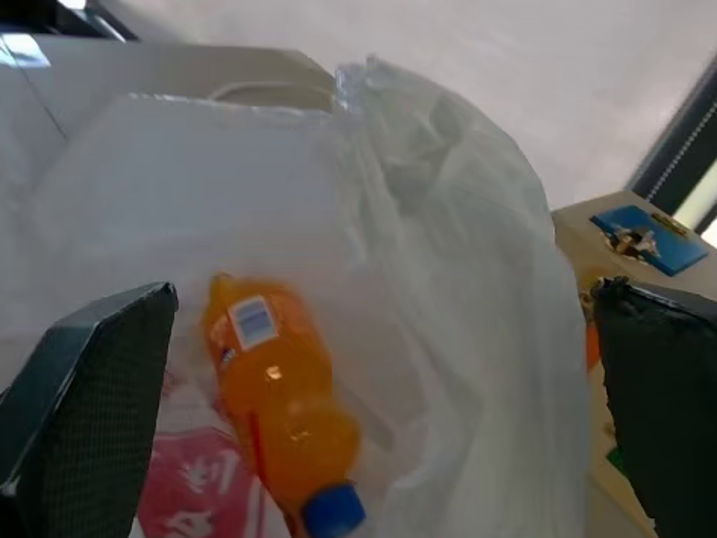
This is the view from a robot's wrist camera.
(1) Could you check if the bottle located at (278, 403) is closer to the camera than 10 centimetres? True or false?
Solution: False.
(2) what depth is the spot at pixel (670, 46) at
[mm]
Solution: It's 704 millimetres away.
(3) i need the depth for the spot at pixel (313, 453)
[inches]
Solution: 10.1 inches from the camera.
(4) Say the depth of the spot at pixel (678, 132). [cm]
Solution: That's 71.6 centimetres.
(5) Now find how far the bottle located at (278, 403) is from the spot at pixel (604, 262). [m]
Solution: Around 0.229 metres.
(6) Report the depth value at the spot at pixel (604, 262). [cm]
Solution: Close to 37.6 centimetres.
